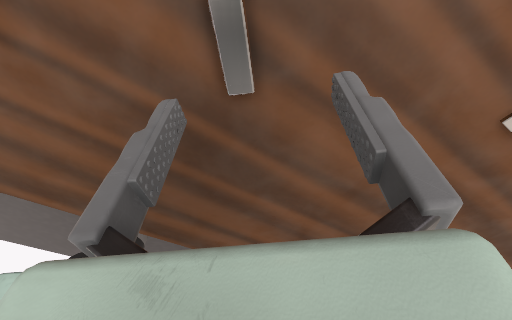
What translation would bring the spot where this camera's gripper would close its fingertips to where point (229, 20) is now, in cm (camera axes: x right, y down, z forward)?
(-1.5, -4.9, 1.2)

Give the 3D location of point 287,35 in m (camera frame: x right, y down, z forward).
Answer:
(0.021, -0.083, 0.163)

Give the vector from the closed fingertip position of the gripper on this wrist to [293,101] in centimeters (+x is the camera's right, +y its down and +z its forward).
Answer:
(3.1, -1.5, 6.5)

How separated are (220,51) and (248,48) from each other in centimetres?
1.8

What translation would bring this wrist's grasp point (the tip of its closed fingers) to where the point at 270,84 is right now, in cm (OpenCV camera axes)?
(1.2, -2.5, 5.6)

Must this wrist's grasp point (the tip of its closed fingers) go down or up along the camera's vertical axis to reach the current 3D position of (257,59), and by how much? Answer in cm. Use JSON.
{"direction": "up", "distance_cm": 3.9}

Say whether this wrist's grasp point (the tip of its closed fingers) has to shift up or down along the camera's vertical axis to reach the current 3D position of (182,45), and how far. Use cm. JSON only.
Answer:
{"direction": "up", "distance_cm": 4.6}

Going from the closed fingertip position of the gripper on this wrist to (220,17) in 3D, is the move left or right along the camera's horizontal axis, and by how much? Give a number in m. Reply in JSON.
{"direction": "left", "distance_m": 0.020}

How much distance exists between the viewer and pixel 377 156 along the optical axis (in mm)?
78

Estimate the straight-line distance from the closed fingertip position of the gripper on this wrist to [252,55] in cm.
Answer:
5.8

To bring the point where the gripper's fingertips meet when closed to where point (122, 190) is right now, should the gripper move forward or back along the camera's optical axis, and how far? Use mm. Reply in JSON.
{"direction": "back", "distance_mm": 47}

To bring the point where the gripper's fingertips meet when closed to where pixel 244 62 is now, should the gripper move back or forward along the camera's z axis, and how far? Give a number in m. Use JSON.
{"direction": "forward", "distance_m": 0.029}

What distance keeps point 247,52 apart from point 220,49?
17 mm

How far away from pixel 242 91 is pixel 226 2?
5.4 centimetres

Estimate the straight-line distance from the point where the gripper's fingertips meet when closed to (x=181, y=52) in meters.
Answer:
0.078

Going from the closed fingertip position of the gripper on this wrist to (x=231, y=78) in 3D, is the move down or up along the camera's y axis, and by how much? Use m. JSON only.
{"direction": "up", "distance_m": 0.023}

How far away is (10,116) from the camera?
20.9 centimetres

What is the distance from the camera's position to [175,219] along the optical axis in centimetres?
31.2

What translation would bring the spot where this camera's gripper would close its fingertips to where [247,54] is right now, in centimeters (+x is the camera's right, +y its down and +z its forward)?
(-0.5, -3.5, 2.5)

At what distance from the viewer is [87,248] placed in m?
0.072
